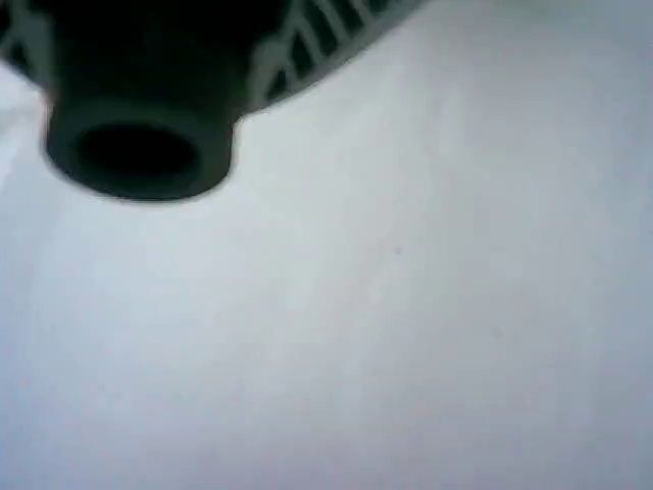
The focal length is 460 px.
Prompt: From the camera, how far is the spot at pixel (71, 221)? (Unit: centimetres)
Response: 24.6 centimetres

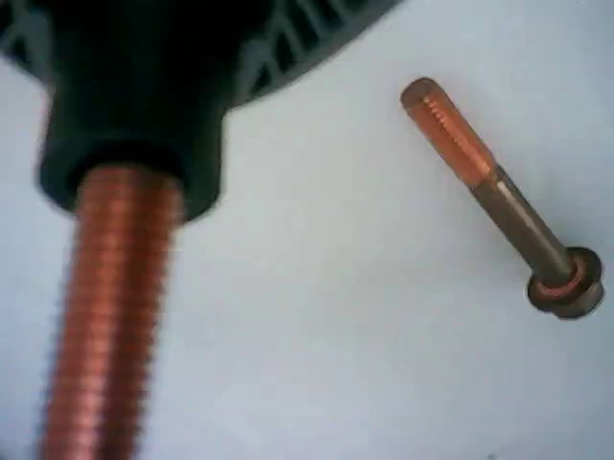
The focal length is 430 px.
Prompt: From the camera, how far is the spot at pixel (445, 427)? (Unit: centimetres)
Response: 20.6 centimetres

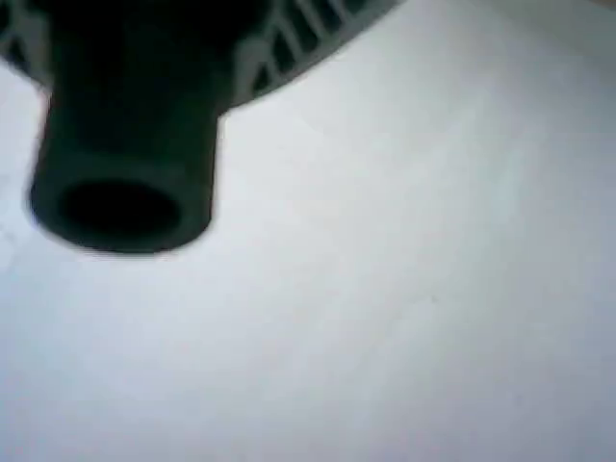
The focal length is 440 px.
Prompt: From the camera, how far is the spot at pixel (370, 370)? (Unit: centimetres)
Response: 26.2 centimetres

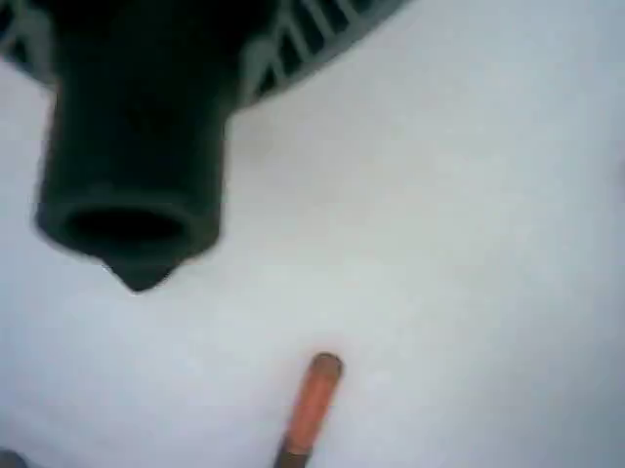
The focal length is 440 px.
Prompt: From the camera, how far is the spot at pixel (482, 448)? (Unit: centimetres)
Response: 21.0 centimetres

